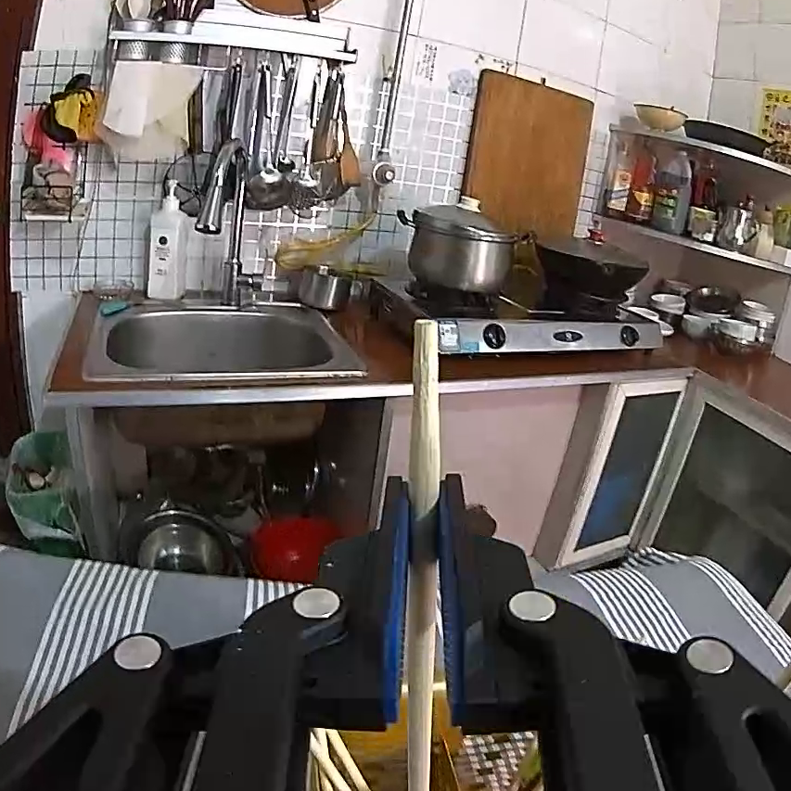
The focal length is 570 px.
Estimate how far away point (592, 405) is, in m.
1.372
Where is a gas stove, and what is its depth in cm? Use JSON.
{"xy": [470, 322], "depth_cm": 117.4}
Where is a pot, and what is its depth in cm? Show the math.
Position in the image: (460, 250)
Endpoints: (449, 288), (466, 196)
Size in pixels = √((466 - 449)² + (288 - 196)²) = 94 px
Physical size ≈ 21.7 cm
Depth = focal length · physical size / size in pixels = 570 · 21.7 / 94 = 131.6 cm
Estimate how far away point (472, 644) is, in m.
0.074
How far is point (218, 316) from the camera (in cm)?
122.1
